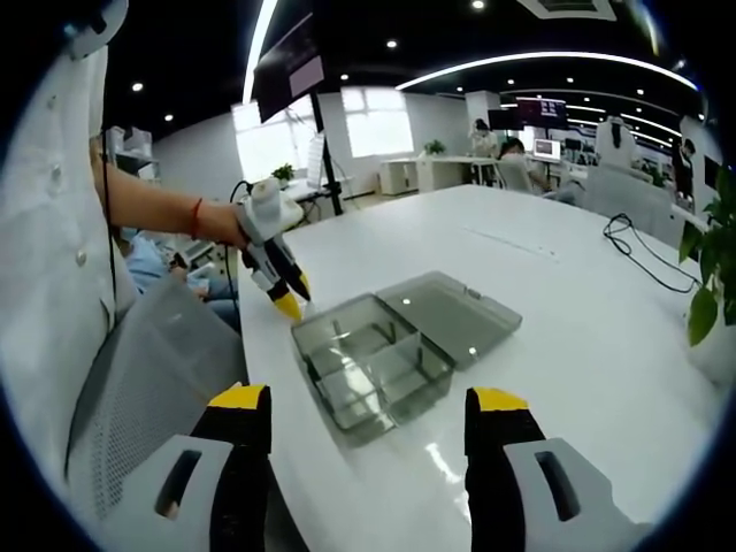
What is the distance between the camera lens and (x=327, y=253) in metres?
0.596

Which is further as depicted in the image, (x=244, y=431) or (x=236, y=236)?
(x=236, y=236)

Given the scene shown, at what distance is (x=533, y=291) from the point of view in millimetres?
330

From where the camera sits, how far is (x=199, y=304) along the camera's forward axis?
0.998ft

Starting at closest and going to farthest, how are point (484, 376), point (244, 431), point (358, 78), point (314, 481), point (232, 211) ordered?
point (244, 431) → point (314, 481) → point (484, 376) → point (232, 211) → point (358, 78)

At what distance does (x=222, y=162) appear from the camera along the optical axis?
148.51 inches

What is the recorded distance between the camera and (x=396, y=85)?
441.4cm

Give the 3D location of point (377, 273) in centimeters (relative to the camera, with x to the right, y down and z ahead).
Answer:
(1.7, -1.6, 46.3)

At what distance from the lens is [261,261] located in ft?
1.017

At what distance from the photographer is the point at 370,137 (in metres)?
4.753

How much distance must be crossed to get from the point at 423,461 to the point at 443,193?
1070 millimetres

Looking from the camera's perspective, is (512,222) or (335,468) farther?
(512,222)

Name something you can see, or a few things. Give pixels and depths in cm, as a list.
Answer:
- box (370, 366): 22.2 cm

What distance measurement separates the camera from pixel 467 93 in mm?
4152

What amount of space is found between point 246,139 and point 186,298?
5039 mm

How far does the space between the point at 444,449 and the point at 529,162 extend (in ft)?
7.536

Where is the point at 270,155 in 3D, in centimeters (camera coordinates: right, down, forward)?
(-195.6, -251.2, 412.5)

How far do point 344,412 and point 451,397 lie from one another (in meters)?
0.108
